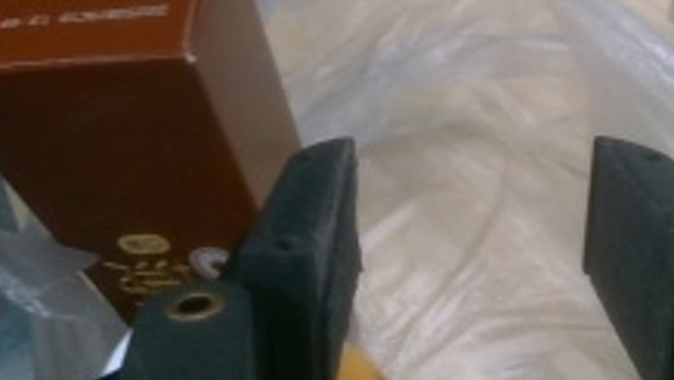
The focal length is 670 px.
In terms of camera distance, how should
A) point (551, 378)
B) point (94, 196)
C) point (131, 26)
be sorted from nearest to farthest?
1. point (131, 26)
2. point (94, 196)
3. point (551, 378)

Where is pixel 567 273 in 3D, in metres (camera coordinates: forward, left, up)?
(0.286, -0.101, -0.036)

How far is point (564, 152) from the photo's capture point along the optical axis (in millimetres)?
327

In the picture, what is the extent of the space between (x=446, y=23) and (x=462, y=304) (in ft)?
0.41

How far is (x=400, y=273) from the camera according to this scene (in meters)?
0.30

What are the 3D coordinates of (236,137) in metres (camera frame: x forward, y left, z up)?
(0.145, 0.021, 0.011)

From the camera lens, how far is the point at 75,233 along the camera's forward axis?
16.8 cm

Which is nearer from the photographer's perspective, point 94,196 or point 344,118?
point 94,196

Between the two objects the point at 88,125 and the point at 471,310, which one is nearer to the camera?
the point at 88,125

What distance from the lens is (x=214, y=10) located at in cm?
13.8

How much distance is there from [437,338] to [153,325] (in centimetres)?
22.6

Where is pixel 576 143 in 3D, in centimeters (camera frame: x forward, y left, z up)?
(32.9, -12.2, 2.3)

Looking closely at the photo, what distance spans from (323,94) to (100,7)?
0.18m

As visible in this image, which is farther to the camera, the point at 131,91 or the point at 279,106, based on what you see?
the point at 279,106

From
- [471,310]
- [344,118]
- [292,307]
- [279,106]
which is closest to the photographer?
[292,307]

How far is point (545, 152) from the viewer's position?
1.077ft

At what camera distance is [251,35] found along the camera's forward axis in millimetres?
163

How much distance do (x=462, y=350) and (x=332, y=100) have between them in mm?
126

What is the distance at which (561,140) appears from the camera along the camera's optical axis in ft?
1.08

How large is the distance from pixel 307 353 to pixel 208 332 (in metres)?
0.01

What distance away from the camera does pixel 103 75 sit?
129mm

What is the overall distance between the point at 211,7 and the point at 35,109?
39mm

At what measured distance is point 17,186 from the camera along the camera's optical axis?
155 millimetres
